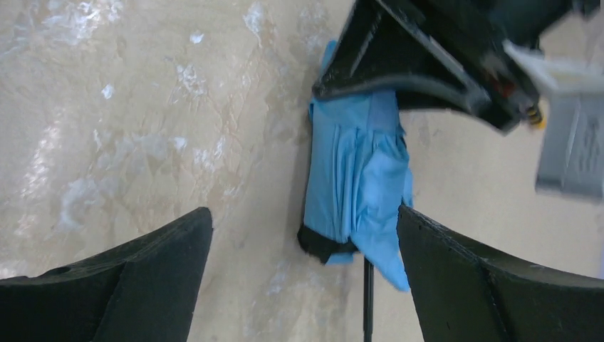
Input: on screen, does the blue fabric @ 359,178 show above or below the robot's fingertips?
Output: above
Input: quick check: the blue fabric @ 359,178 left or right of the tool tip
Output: right
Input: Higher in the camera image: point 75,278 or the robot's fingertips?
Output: the robot's fingertips
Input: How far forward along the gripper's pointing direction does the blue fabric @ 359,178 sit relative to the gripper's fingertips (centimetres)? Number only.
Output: 6.1
